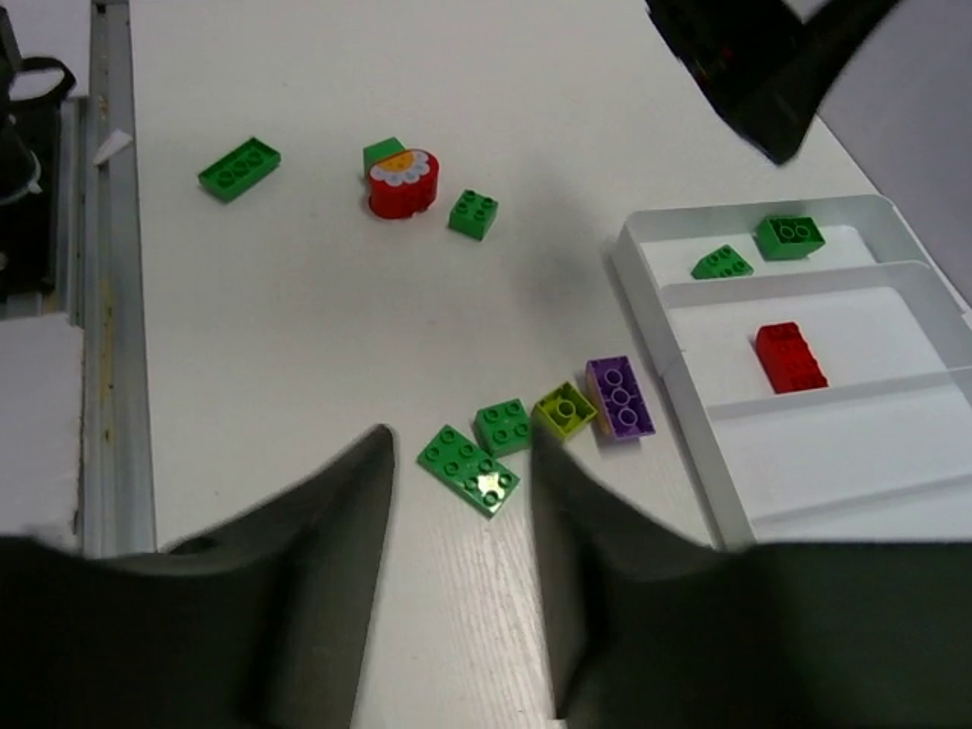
Vertical direction in the photo, the green square at (501, 424) to the red lego at (403, 181): up.
Left/right direction to push the green square at (501, 424) to the white tray at (866, 456): right.
The answer for where the red lego at (403, 181) is vertically in the image relative to the white tray at (866, 456) is up.
If the robot picked up the green brick at (463, 467), it would carry it to the white tray at (866, 456) by moving it to the right in the frame.
In this shot, the vertical image direction of the red lego at (403, 181) with respect to the green brick at (463, 467) is up.
